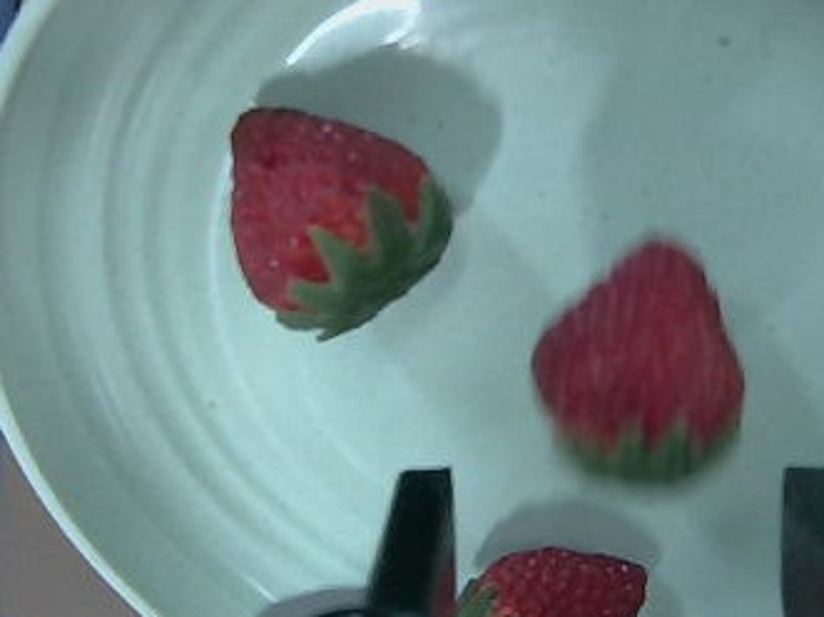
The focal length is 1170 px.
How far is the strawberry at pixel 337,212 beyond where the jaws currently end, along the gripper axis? Close to 0.7 cm.
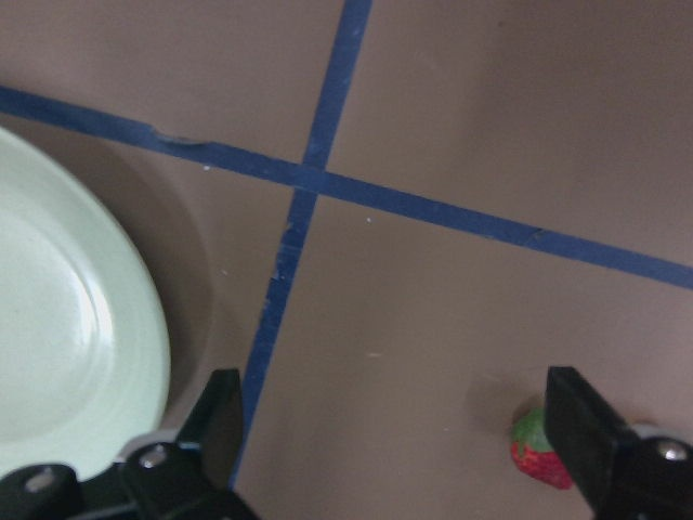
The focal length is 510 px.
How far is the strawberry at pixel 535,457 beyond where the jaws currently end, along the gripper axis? Close to 6.0 cm.
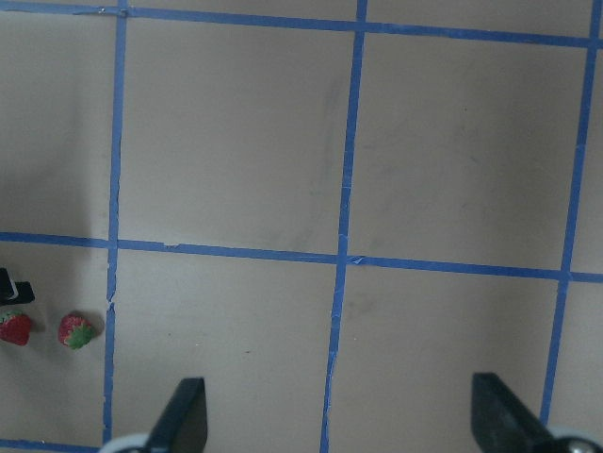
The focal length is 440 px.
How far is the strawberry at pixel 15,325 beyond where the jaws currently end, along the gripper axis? Close to 28.2 cm.
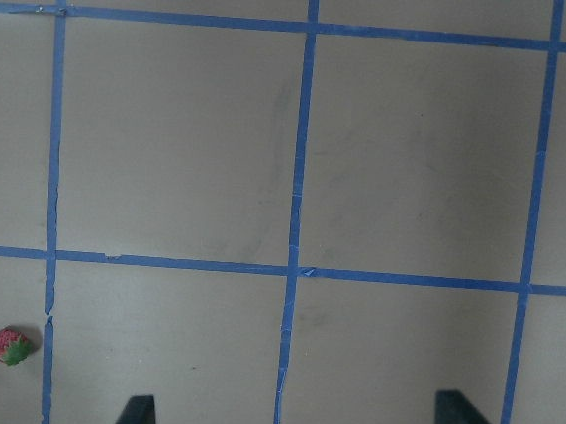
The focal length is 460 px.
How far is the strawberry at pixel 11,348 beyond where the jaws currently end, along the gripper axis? Close to 27.8 cm.
